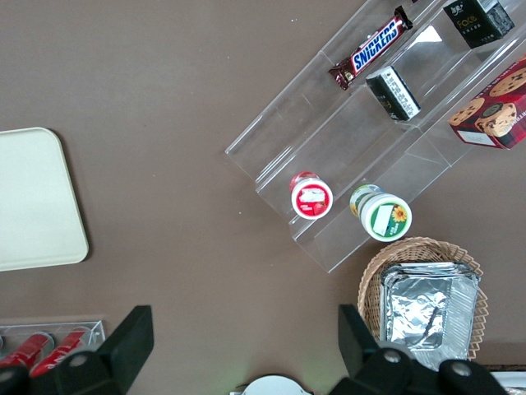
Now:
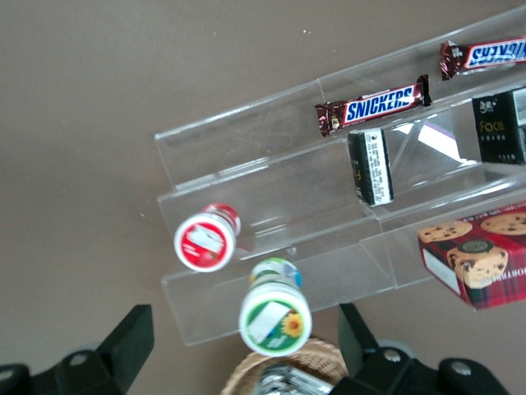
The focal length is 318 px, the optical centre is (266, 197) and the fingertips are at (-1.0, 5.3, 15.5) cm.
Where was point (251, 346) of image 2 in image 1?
[380, 238]
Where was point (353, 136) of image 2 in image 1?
[372, 80]
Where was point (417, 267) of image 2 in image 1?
[459, 145]
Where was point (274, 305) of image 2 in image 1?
[382, 207]
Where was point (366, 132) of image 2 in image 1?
[380, 73]
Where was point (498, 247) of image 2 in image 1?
[506, 103]
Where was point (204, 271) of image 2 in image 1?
[320, 217]
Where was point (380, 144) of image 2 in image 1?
[394, 76]
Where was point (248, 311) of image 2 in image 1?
[369, 219]
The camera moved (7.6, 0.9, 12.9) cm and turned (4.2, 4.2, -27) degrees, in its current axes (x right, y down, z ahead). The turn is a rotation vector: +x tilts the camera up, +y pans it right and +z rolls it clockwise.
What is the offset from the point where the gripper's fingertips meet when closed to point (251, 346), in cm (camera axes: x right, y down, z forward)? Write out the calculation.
Same point in image 1: (380, 238)
Lens distortion: small
Without the rotation = (380, 238) rotated by (-4.2, -4.2, 27) degrees = (321, 302)
Parallax in x = 321 - 251 = 70 px
Pixels from centre = 321 - 266 = 55 px
Depth = (focal length * move right - pixels from centre * move ahead) / parallax = (318 * 7.6 - 55 * 12.9) / 70 = (2416.8 - 709.5) / 70 = 1707.3 / 70 = 24.4 cm
Right of the camera = (x - centre x) * depth / focal length = (251 - 266) * 24.4 / 318 = -1.2 cm
Down from the camera = (y - centre y) * depth / focal length = (346 - 197) * 24.4 / 318 = 11.4 cm
Offset = (right, down, depth) - fingertips = (-1.2, 11.4, 24.4) - (-1.0, 5.3, 15.5) = (-0.2, 6.1, 8.9) cm
Between the fingers? no
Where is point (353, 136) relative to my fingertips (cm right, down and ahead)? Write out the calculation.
Same point in image 1: (372, 80)
Lens distortion: small, but there's too little parallax to triangulate reliably
Depth by eye ~ 32.5 cm
Right of the camera = (x - centre x) * depth / focal length = (353 - 266) * 32.5 / 318 = 8.9 cm
Down from the camera = (y - centre y) * depth / focal length = (136 - 197) * 32.5 / 318 = -6.2 cm
Offset = (right, down, depth) - fingertips = (8.9, -6.2, 32.5) - (-1.0, 5.3, 15.5) = (9.9, -11.5, 17.0) cm
Between the fingers? no
